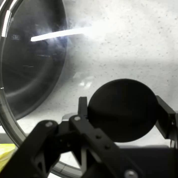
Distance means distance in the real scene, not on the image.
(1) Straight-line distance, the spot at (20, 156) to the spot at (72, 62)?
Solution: A straight line from the spot at (20, 156) to the spot at (72, 62) would be 230 millimeters long.
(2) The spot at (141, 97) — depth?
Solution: The camera is separated from the spot at (141, 97) by 148 millimeters.
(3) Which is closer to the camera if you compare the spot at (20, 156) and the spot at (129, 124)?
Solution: When the spot at (20, 156) and the spot at (129, 124) are compared by distance to the camera, the closer is the spot at (20, 156).
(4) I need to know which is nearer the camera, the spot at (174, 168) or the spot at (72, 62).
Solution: Of the spot at (72, 62) and the spot at (174, 168), the one nearer the lens is the spot at (174, 168).
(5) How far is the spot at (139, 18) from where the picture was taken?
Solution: From the viewpoint of this photo, the spot at (139, 18) is 282 millimeters away.
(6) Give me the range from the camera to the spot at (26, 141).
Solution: In this image, the depth of the spot at (26, 141) is roughly 100 millimeters.
